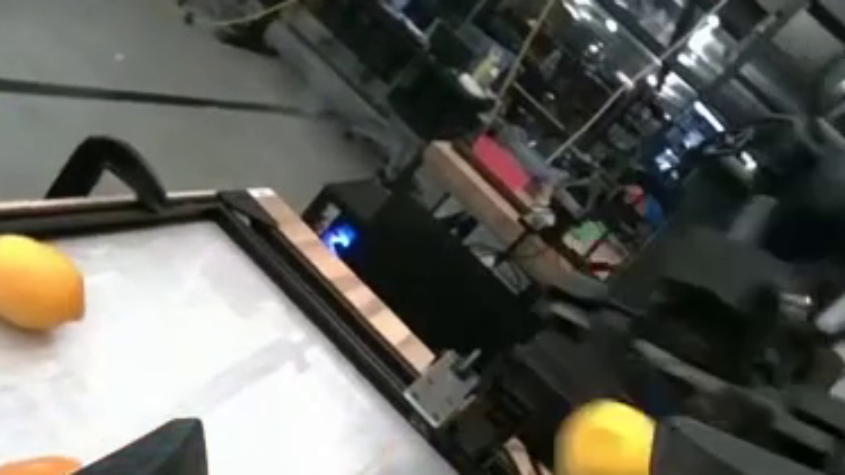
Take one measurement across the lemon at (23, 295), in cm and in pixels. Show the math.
Physical span ≈ 5.7 cm
Endpoints: (23, 238), (23, 326)
Span in the image = 326 - 238 = 88 px
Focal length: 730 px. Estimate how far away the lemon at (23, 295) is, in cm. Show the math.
Distance = focal length × physical span / span in the image = 730 × 5.7 / 88 = 47.3 cm
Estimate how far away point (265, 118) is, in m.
3.989
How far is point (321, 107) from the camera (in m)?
4.813
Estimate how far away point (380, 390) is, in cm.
75.3
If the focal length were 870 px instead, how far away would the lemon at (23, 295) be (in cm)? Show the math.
Distance = focal length × physical span / span in the image = 870 × 5.7 / 88 = 56.4 cm
